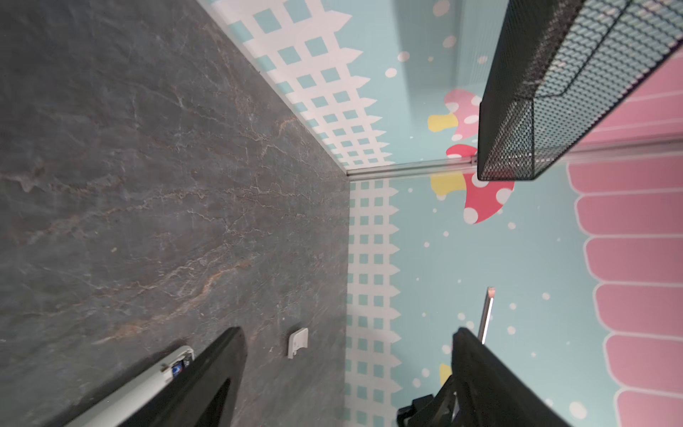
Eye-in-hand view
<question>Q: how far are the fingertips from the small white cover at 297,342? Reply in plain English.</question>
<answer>The gap between the jaw tips and the small white cover at 297,342 is about 39.8 cm.</answer>
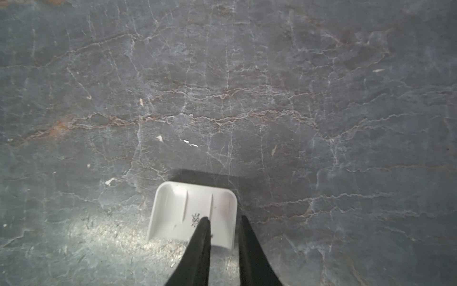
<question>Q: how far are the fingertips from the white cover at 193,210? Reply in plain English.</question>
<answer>The gap between the jaw tips and the white cover at 193,210 is about 2.9 cm.</answer>
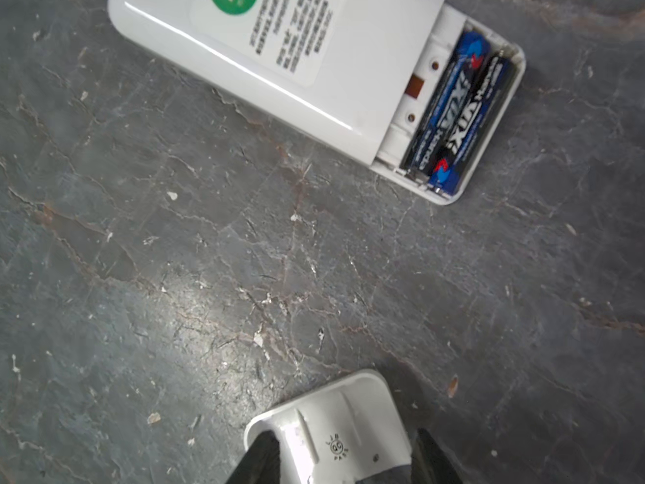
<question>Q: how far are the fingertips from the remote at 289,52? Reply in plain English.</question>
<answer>The gap between the jaw tips and the remote at 289,52 is about 11.7 cm.</answer>
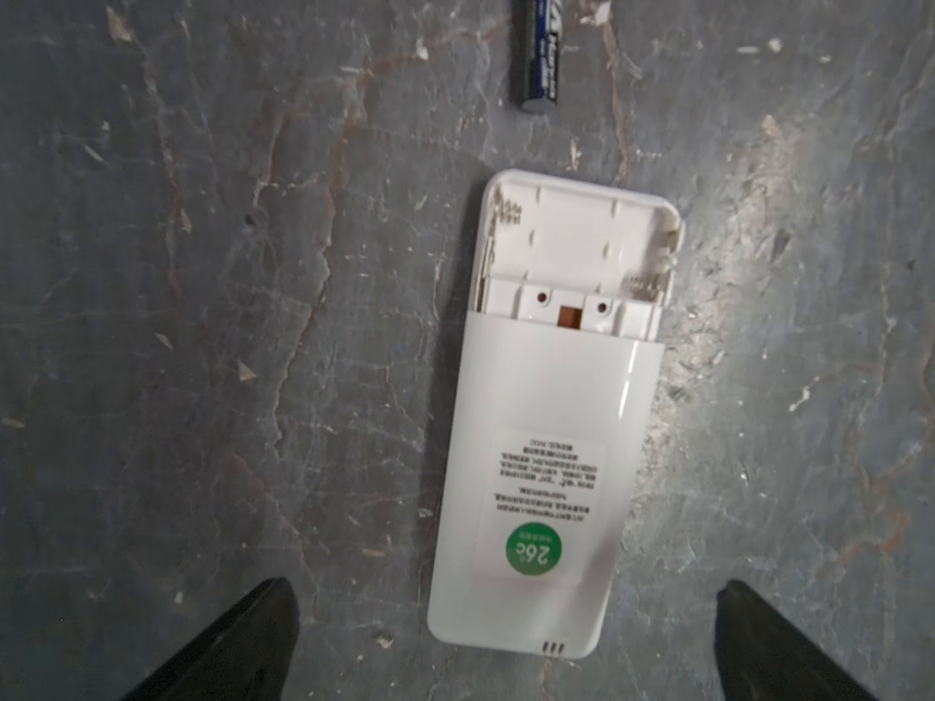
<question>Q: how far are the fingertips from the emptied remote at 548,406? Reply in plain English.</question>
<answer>The gap between the jaw tips and the emptied remote at 548,406 is about 4.7 cm.</answer>
